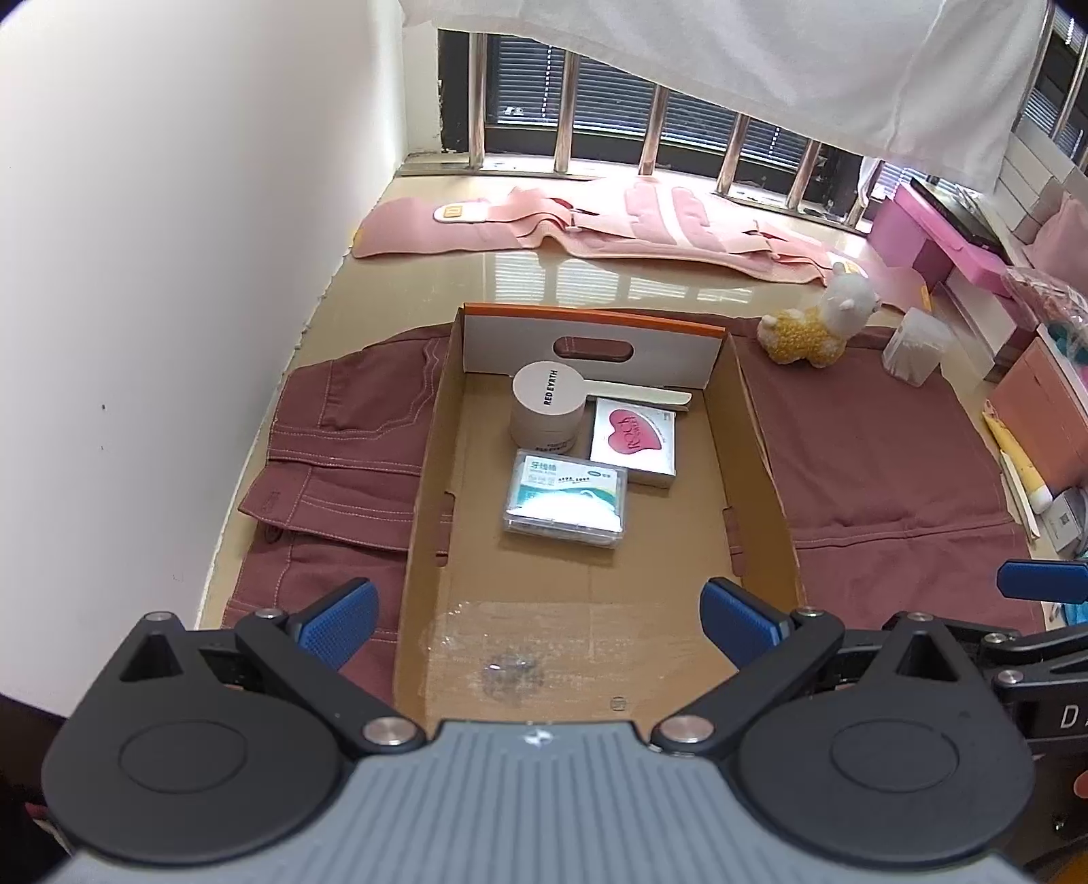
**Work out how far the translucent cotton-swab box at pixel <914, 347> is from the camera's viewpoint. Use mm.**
458 mm

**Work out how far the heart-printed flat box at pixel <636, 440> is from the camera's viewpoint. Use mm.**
386 mm

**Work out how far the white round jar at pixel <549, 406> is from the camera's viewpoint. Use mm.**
355 mm

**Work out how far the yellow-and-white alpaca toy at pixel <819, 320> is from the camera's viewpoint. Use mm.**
443 mm

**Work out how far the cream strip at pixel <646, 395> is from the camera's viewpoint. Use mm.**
418 mm

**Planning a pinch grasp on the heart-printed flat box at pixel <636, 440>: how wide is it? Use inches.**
2.5 in

